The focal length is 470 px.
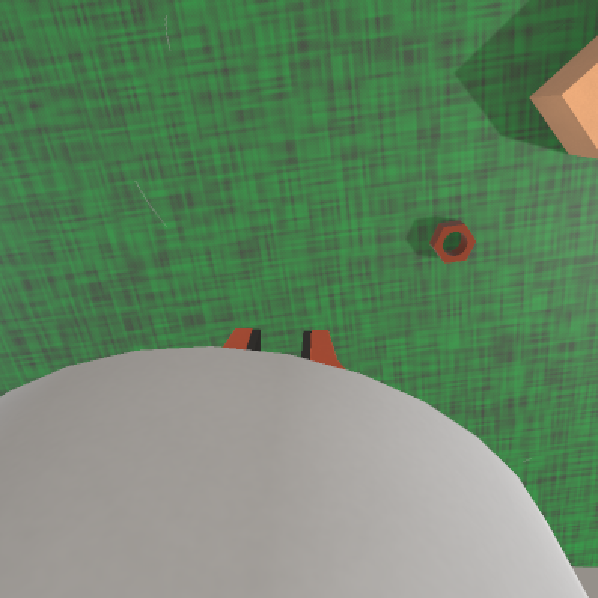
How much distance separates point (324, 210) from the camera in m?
0.251

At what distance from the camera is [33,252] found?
0.852ft

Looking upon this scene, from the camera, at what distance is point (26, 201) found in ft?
0.821

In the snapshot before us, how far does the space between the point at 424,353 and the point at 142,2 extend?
0.745ft

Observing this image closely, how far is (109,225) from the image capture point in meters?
0.254

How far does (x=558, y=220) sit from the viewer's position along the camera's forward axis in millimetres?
252

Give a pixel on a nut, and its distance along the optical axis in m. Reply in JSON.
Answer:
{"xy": [463, 246], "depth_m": 0.251}

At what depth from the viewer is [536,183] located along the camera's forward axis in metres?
0.245

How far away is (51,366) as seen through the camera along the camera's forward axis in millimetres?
285

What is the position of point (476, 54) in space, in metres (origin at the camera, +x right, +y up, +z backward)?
(0.083, 0.114, -0.225)

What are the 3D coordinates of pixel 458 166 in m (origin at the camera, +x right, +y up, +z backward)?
(0.082, 0.067, -0.242)

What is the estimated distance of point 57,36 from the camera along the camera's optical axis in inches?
8.82
